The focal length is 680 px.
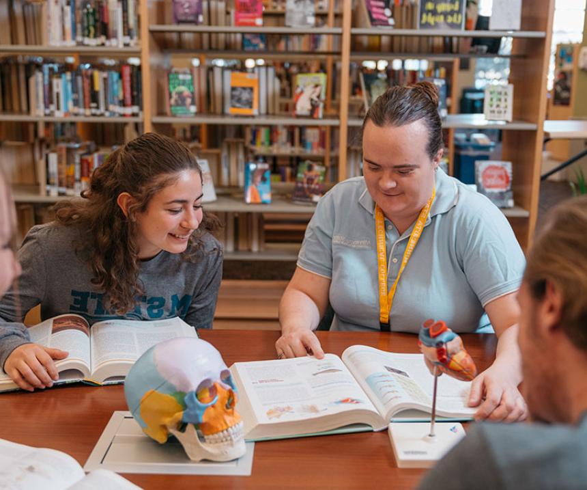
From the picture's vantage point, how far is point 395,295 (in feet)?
5.72

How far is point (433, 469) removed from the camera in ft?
2.00

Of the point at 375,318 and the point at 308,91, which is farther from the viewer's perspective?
the point at 308,91

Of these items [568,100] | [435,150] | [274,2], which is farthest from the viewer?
[568,100]

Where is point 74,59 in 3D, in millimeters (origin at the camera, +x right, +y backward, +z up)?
(-1493, -4668, 1262)

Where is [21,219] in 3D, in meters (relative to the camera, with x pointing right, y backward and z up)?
(-1.58, -3.97, 0.15)

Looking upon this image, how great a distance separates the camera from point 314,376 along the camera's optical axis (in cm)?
135

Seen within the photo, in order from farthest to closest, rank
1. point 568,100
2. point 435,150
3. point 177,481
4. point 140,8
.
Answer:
point 568,100, point 140,8, point 435,150, point 177,481

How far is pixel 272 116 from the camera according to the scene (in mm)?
3699

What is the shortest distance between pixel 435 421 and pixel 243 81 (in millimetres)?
2727

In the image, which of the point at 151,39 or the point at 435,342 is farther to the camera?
the point at 151,39

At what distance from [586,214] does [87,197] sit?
1421 mm

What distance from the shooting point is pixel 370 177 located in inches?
67.8

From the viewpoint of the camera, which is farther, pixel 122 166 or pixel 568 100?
pixel 568 100

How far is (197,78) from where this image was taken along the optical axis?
12.3 ft

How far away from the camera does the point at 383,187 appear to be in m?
1.69

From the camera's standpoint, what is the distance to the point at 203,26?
133 inches

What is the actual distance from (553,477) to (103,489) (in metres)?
0.66

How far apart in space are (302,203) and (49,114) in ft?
4.64

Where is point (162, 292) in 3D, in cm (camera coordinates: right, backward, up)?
(-34, -179, -12)

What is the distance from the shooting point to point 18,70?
3.72 m

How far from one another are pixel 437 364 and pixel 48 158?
121 inches

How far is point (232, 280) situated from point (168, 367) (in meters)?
2.92
